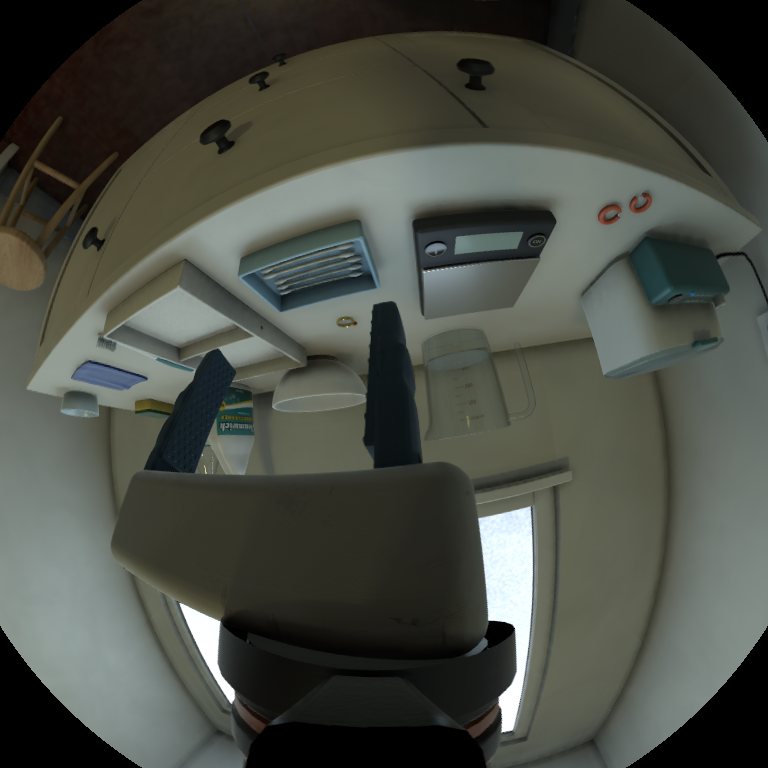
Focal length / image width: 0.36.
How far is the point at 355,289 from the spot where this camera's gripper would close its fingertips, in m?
0.094

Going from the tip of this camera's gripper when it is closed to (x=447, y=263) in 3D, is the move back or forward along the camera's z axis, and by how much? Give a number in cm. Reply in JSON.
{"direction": "forward", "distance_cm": 5.5}

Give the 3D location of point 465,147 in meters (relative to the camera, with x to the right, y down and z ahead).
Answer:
(0.043, -0.126, 0.102)

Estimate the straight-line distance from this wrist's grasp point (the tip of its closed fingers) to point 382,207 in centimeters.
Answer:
8.1

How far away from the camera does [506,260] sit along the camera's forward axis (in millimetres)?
182

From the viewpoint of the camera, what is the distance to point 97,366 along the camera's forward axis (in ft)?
0.790

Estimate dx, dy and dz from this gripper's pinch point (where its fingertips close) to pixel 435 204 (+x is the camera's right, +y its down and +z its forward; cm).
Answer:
(3.6, -8.4, 1.3)

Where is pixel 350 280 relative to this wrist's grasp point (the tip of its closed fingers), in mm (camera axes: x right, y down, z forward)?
(-25, -56, 82)

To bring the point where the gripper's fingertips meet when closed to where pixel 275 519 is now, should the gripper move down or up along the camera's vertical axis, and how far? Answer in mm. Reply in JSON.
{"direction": "down", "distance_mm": 61}

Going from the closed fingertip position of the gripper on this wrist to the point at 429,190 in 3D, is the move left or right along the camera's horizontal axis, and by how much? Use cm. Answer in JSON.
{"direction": "right", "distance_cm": 3.1}

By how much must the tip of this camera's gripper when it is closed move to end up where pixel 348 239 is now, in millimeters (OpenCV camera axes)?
(-18, -58, 17)

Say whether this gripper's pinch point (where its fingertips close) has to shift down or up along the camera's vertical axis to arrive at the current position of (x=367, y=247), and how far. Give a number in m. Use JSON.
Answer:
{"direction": "up", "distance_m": 0.059}

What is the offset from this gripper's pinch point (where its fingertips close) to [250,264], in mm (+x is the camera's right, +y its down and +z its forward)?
(-88, -52, 27)

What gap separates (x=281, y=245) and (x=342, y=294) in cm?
6.8

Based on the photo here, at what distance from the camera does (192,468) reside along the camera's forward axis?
4.28 inches

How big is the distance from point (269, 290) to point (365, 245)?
0.312 feet

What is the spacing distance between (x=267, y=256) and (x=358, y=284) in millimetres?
79

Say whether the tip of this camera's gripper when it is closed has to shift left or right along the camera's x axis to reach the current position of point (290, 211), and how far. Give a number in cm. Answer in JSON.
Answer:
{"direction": "left", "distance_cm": 5.3}

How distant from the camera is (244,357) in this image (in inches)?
13.39

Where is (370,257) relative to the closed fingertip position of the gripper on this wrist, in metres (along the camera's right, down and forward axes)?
(-0.006, -0.055, 0.039)
